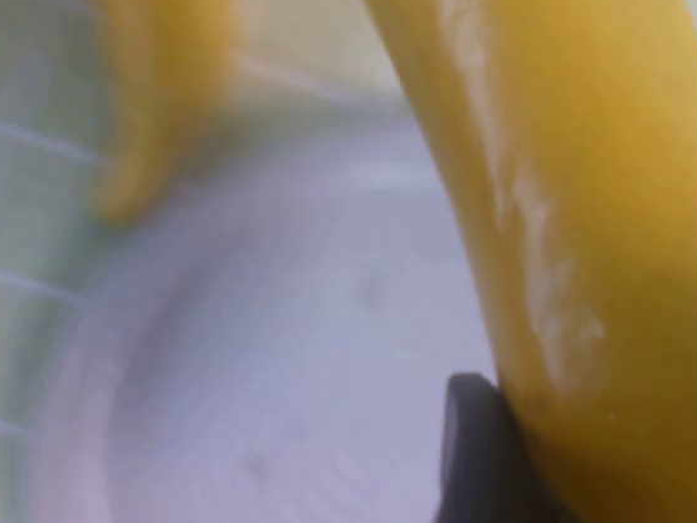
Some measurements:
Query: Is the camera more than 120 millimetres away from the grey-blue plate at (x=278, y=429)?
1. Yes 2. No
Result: 1
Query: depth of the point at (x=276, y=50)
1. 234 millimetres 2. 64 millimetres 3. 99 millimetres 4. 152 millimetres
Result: 1
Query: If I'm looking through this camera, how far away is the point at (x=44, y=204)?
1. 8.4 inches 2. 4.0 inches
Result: 1
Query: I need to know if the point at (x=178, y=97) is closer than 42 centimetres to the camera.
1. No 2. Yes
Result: 2
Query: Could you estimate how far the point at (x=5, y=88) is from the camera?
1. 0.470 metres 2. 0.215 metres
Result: 2
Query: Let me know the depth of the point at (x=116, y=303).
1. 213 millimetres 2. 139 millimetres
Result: 1
